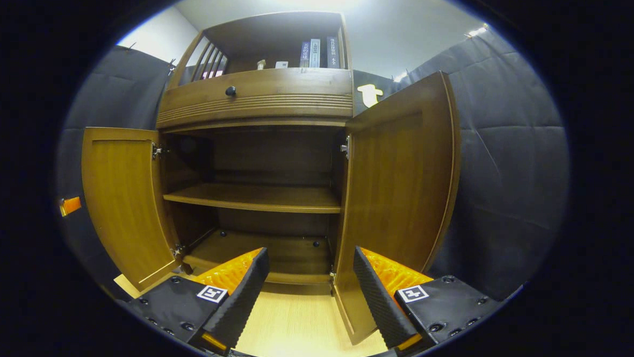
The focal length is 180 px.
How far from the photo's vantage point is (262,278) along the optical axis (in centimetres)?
11.4

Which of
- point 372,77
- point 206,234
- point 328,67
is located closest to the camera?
point 328,67

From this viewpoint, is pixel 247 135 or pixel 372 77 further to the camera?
pixel 372 77

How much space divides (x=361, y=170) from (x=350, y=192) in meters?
0.07

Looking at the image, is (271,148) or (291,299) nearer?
(291,299)

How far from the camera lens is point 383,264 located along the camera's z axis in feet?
0.35

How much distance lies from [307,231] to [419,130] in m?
0.77

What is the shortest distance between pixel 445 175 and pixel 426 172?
0.074 feet

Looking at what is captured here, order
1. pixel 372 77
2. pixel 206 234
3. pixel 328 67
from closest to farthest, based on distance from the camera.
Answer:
pixel 328 67
pixel 206 234
pixel 372 77

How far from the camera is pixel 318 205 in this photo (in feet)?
1.39

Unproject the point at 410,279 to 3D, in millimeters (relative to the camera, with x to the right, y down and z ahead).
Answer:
(60, 73, 79)

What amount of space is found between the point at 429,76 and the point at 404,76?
1.39 meters

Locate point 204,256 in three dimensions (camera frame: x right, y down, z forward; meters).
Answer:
(-0.420, 0.334, 0.486)

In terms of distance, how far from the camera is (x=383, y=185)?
0.21 meters

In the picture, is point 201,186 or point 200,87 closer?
point 200,87

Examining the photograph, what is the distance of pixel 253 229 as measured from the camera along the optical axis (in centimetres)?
78.2

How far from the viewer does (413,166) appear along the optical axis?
146 mm

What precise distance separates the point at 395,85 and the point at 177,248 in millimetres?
1808

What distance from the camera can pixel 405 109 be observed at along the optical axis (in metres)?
0.15

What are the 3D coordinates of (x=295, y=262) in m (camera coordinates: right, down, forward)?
(-0.077, 0.346, 0.557)

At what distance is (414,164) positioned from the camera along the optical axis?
0.14 metres

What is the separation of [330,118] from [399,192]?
0.837ft

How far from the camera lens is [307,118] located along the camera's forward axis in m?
0.35
